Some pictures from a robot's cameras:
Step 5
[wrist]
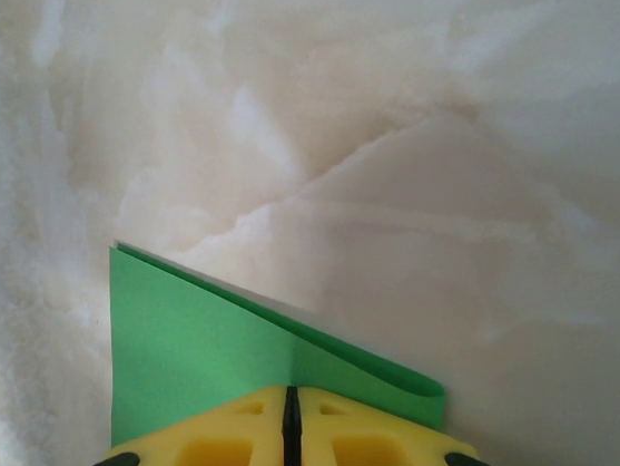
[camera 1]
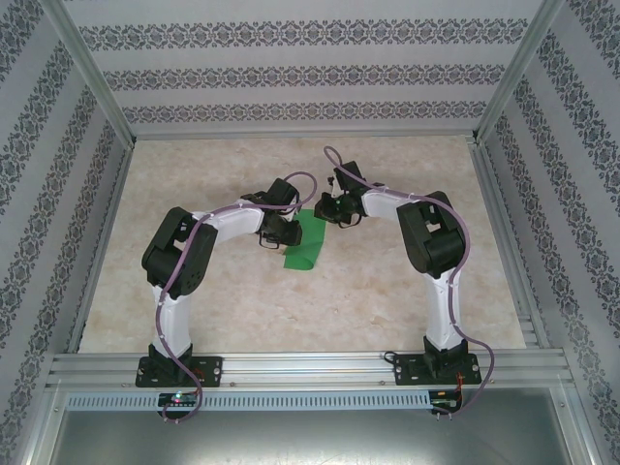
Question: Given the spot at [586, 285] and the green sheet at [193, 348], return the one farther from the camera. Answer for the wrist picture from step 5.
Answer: the green sheet at [193, 348]

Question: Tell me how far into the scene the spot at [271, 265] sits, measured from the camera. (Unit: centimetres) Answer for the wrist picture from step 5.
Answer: around 9.3 cm

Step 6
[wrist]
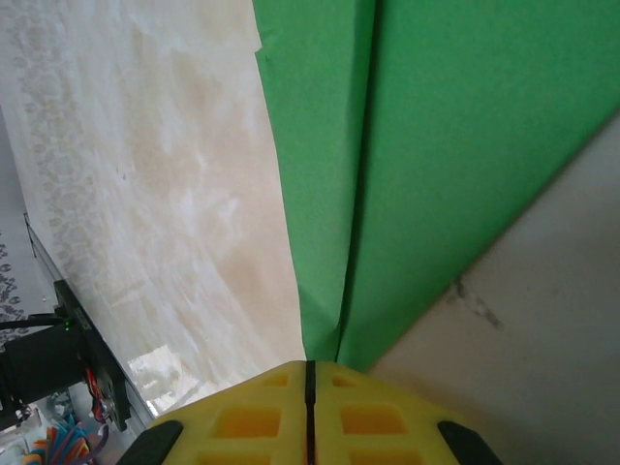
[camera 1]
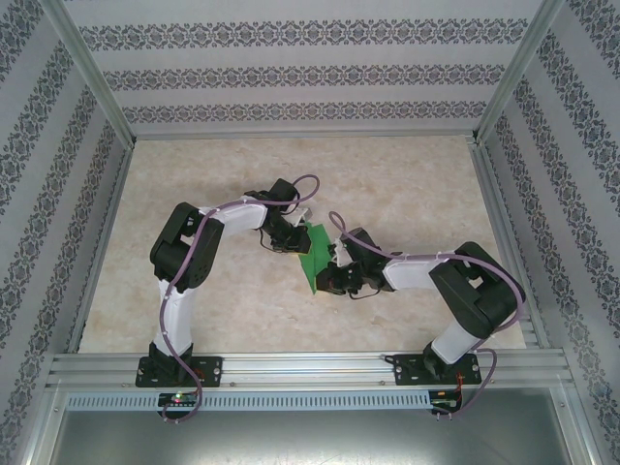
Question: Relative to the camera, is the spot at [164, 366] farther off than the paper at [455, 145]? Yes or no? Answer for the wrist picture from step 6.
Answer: yes

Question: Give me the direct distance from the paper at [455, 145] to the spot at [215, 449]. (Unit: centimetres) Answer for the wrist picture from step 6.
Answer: around 6.0 cm

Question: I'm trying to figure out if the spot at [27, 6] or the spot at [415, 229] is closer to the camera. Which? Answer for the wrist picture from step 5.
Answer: the spot at [415, 229]

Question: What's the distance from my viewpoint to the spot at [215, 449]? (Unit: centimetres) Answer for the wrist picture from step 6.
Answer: around 5.7 cm

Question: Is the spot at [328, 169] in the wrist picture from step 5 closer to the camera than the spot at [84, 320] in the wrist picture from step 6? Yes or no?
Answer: yes

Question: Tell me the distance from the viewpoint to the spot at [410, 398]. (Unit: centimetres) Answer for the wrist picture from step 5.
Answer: around 7.9 cm

